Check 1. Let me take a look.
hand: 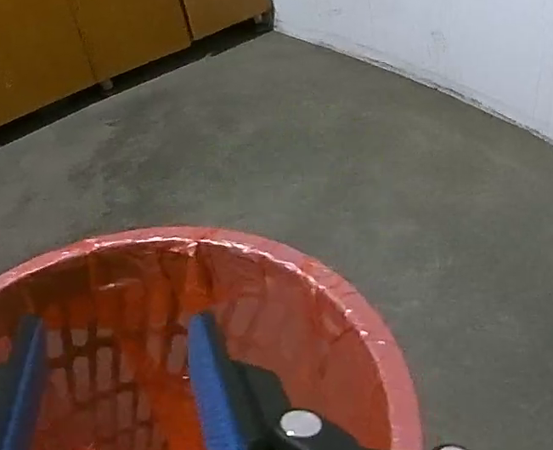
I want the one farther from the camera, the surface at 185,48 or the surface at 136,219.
the surface at 185,48
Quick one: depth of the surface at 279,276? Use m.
0.281 meters
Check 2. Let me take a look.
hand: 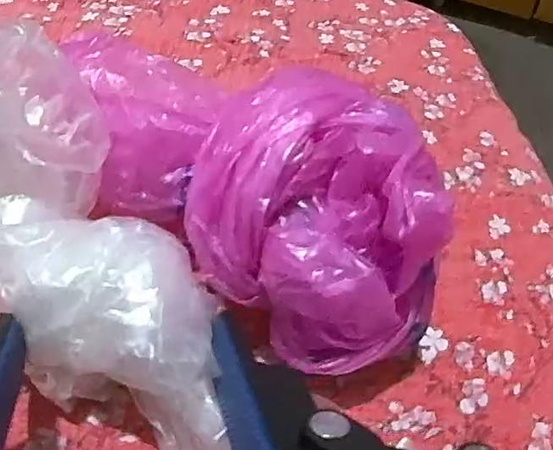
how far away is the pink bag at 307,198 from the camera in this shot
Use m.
0.122 meters
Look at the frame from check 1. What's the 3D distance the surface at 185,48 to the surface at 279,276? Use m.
1.726 meters
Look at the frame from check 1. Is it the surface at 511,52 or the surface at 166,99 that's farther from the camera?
the surface at 166,99
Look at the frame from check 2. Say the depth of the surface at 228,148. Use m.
0.123 meters
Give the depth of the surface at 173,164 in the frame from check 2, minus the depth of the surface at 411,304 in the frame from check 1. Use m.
-0.732 meters
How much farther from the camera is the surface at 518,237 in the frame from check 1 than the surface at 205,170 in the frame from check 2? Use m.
0.824 meters
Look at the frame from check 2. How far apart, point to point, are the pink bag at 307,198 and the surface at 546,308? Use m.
0.118 meters
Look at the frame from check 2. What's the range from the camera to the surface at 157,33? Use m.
0.251 meters
